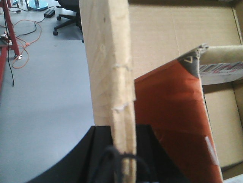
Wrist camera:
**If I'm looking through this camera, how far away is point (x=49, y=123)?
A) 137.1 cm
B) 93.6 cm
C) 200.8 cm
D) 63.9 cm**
A

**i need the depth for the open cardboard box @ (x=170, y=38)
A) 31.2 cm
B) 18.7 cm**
A

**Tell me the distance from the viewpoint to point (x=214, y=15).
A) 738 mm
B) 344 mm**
B

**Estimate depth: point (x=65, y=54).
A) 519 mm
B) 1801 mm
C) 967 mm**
B

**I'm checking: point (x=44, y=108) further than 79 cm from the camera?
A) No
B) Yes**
B

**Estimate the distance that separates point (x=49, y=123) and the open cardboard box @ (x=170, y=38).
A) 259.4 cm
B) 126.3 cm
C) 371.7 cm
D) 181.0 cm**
B

